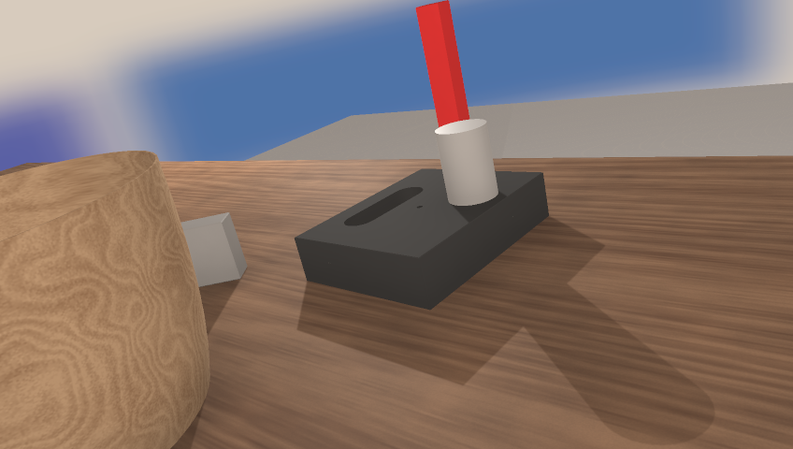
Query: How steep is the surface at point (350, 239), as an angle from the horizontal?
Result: Around 0 degrees
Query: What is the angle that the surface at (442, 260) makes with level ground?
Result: Around 90 degrees
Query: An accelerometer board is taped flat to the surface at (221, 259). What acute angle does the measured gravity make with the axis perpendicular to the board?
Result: Around 90 degrees
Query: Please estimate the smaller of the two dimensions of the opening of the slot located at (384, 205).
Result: Around 2.4cm
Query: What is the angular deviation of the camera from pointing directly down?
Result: Around 70 degrees
